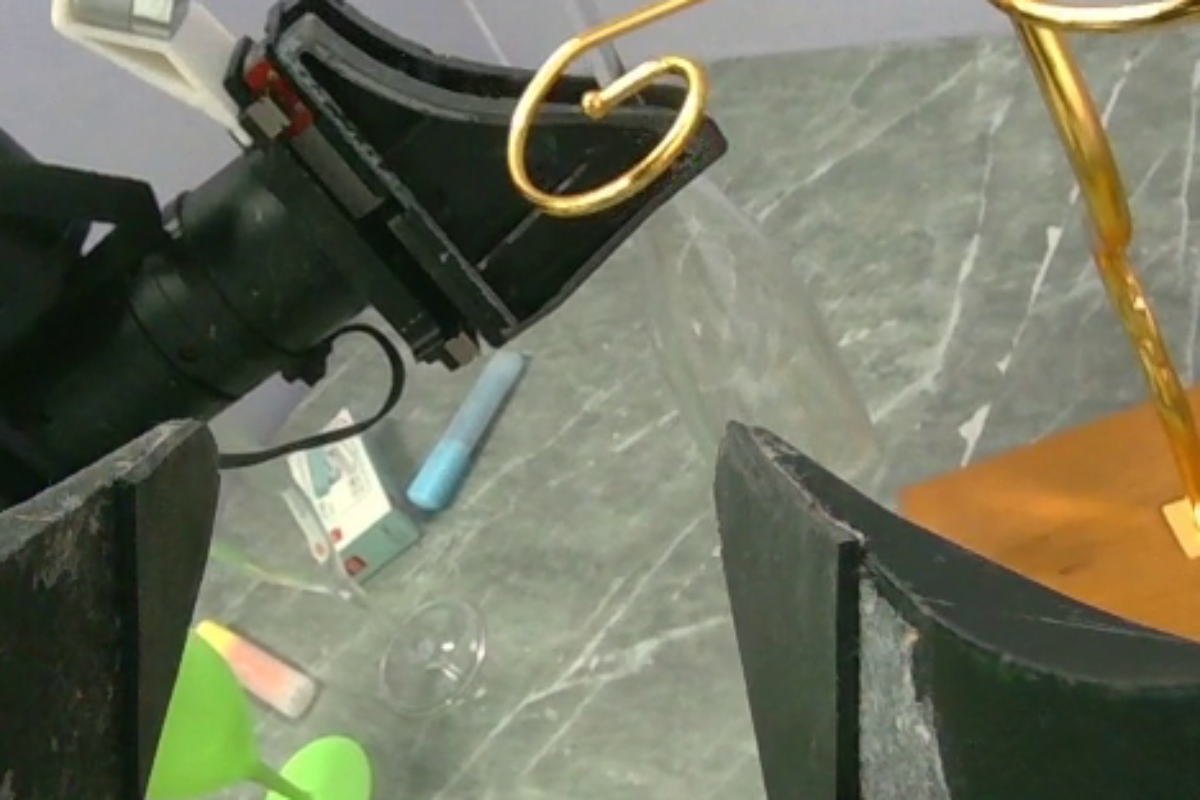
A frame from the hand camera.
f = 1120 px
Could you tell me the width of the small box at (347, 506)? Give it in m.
0.062 m
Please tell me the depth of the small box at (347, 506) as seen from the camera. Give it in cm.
68.8 cm
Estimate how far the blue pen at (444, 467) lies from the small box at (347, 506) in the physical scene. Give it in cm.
6.5 cm
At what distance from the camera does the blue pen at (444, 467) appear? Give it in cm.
68.7 cm
